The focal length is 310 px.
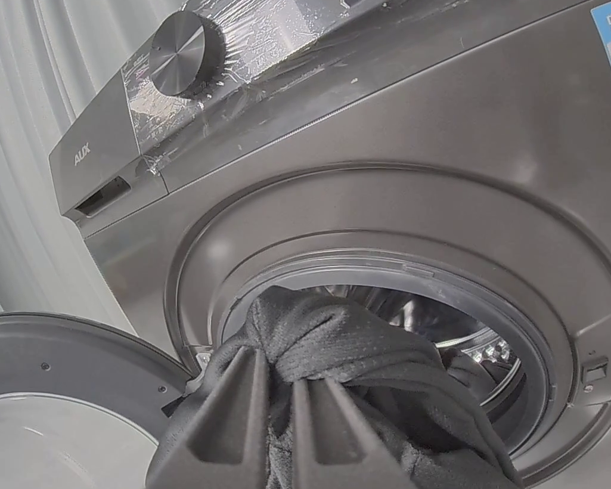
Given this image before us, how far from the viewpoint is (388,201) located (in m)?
0.192

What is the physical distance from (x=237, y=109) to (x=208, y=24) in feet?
0.197

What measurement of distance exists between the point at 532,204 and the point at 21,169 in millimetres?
1950

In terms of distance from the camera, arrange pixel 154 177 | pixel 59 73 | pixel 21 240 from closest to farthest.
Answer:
pixel 154 177, pixel 59 73, pixel 21 240

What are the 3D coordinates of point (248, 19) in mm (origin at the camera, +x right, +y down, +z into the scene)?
(-33, -135, 154)

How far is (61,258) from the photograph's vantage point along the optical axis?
1.361m

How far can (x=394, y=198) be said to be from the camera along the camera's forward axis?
0.190m

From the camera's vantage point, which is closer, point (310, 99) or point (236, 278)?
point (310, 99)

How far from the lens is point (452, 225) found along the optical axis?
186mm

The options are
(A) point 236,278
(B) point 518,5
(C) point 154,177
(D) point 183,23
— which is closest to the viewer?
(B) point 518,5

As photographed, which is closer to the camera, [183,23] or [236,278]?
[183,23]

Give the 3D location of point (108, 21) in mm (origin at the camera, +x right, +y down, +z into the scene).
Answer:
(-633, -695, 704)

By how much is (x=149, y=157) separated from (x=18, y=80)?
1558 millimetres

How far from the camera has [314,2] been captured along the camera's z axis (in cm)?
13.6

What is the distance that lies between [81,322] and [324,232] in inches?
11.31

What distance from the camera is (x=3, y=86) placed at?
1.008 metres

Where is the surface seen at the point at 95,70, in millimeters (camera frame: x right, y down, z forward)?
(-716, -569, 799)

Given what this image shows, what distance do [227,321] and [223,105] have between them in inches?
8.16

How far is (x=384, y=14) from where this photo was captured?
5.06 inches

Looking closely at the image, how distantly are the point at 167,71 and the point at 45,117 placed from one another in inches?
53.11

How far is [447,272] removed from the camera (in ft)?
0.663

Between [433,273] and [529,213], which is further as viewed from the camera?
[433,273]

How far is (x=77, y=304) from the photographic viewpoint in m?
1.490
